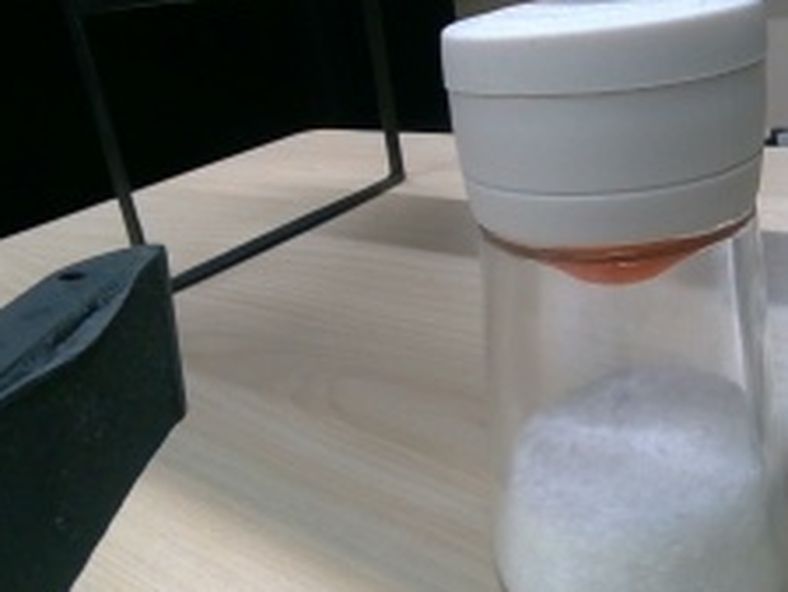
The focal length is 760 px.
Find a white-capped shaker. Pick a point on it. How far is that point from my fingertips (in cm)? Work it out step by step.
Where the fingertips would meet: pixel (535, 277), depth ≈ 11.2 cm
White-capped shaker: pixel (632, 324), depth ≈ 13.1 cm
Forward = object depth - fingertip depth = 13.1 - 11.2 = 1.9 cm
Right of the fingertips ≈ 1.8 cm
Down from the fingertips ≈ 1.0 cm
Straight-line distance = √(forward² + right² + down²) = √(1.9² + 1.8² + 1.0²) = 2.8 cm
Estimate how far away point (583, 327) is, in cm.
13.3
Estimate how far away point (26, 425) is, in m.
0.06
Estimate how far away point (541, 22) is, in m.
0.12
